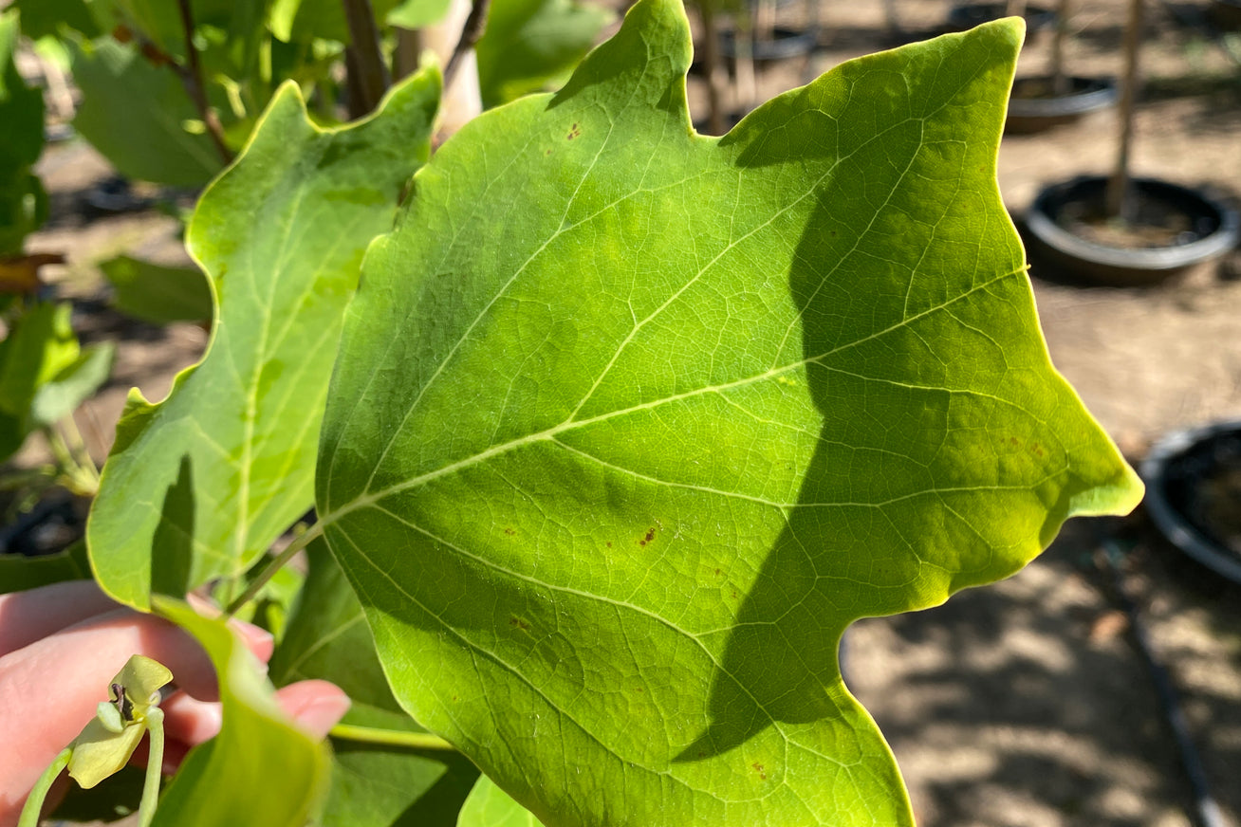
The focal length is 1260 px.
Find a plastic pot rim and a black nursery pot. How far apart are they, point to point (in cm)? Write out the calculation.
Plastic pot rim: at (1142, 255), depth ~ 231.8 cm
Black nursery pot: at (1153, 213), depth ~ 255.9 cm
Offset across the image ~ 14.7 cm
Depth offset = 255.9 - 231.8 = 24.1 cm
Total distance = sqrt(offset across the image**2 + depth offset**2) = sqrt(14.7**2 + 24.1**2) = 28.2 cm
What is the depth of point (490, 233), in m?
0.59
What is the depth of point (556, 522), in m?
0.58
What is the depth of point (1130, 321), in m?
2.28
